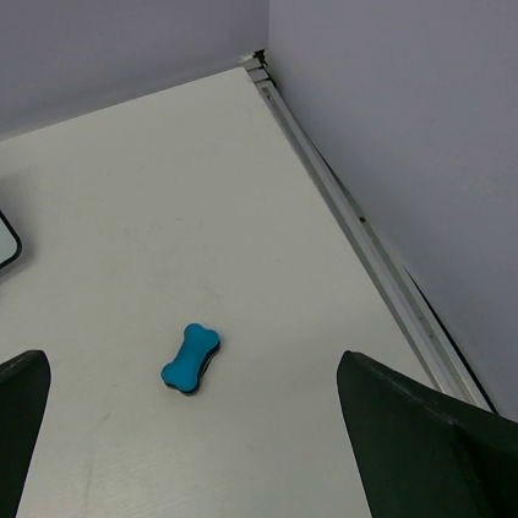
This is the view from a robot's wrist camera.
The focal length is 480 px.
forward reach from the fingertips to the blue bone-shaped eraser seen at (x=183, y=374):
16.9 cm
